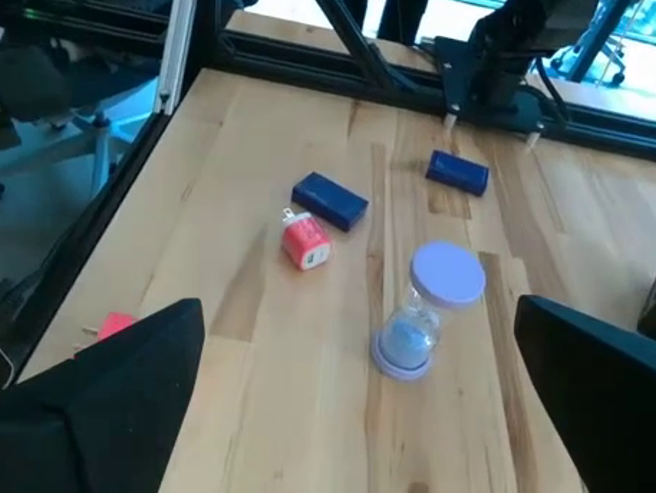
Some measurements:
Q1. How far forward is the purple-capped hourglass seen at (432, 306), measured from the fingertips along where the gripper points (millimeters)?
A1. About 142 mm.

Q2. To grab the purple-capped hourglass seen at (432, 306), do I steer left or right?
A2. Right, judging by the image.

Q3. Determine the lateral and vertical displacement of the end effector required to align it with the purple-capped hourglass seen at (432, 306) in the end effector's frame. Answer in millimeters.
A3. Go 51 mm right and 79 mm down.

